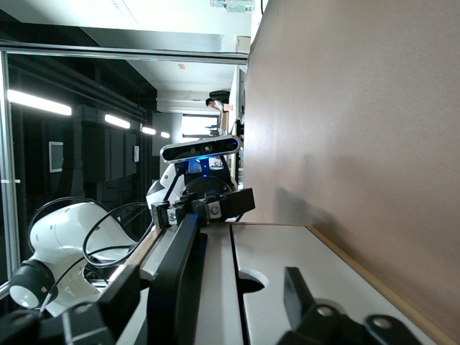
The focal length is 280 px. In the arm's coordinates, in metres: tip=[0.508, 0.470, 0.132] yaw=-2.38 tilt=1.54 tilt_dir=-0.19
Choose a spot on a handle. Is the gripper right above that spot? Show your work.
Handle: at (179, 266)
Spot straight below the gripper: (428, 276)
Gap right in the picture ≈ 0.019 m, ignoring height (the point only appears left of the landing spot because of the viewpoint)
Gap up in the picture ≈ -0.004 m
Picture right, in the arm's axes = (cos(yaw), sin(yaw)) = (cos(-2.38), sin(-2.38)) = (-0.724, -0.690)
Picture up, in the arm's axes = (-sin(yaw), cos(yaw)) = (0.690, -0.724)
Move = gap right × picture right + gap up × picture up = 0.019 × (-0.724, -0.690) + (-0.004) × (0.690, -0.724) = (-0.017, -0.010) m
Target = tip + move = (0.508, 0.470) + (-0.017, -0.010) = (0.491, 0.460) m
Distance to move = √((-0.017)² + (-0.010)²) = 0.01972 m
Lined up (within 0.02 m)? 0.01972 < 0.02, so yes
